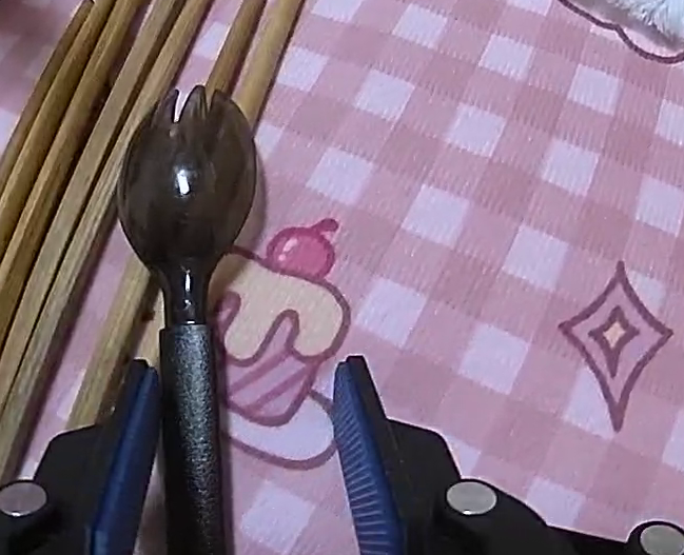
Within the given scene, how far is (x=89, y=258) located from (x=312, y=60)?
7.5cm

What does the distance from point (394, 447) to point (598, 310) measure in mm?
63

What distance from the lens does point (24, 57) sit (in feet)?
0.57

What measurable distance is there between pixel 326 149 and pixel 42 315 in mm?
78

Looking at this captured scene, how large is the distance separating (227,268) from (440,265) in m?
0.05

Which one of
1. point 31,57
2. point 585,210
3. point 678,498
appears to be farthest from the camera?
point 31,57

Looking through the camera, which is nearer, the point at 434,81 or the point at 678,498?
the point at 678,498

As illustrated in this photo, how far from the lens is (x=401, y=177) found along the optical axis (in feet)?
0.48

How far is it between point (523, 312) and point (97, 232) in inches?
3.90

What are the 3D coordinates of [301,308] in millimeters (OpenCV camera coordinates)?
(-8, 6, 139)

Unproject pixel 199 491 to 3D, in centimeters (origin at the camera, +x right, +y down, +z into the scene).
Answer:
(-2.6, 4.2, 11.9)

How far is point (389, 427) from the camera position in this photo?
0.10 meters

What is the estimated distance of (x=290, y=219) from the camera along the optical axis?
0.480 feet

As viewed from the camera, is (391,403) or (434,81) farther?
(434,81)

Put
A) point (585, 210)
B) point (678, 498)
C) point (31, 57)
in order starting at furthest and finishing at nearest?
point (31, 57)
point (585, 210)
point (678, 498)

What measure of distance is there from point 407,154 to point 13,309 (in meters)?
0.10

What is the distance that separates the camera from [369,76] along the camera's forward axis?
158 mm

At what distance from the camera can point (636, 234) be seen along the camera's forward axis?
13.8cm

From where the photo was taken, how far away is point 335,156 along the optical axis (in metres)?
0.15

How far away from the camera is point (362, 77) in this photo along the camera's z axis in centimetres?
15.8

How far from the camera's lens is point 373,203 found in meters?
0.15

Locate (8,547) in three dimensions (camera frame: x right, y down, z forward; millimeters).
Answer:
(-38, 33, 65)

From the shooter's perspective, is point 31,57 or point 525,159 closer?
point 525,159
